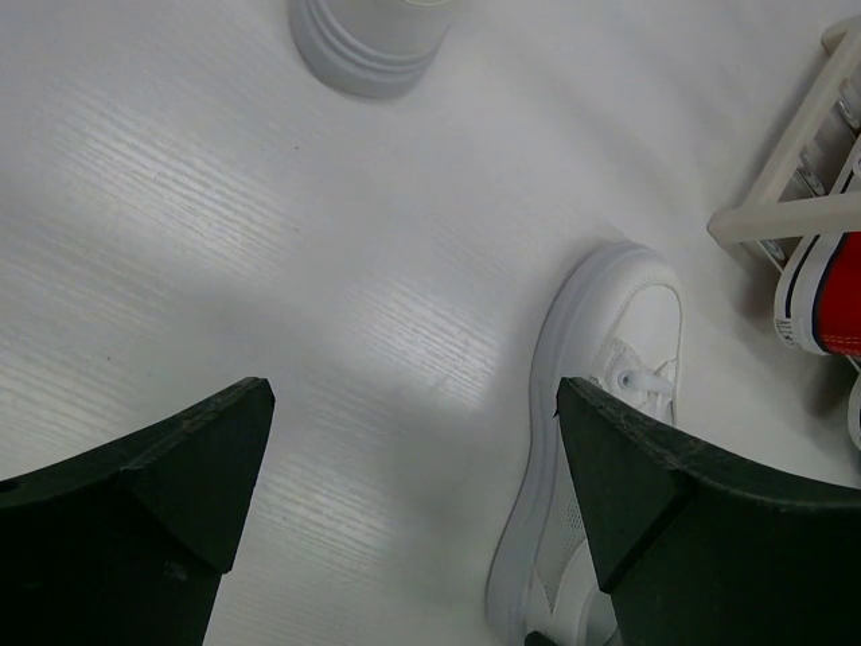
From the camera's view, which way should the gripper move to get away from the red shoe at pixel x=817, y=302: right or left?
Left

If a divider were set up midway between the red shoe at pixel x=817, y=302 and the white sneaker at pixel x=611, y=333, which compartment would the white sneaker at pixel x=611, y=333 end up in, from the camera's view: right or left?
Left

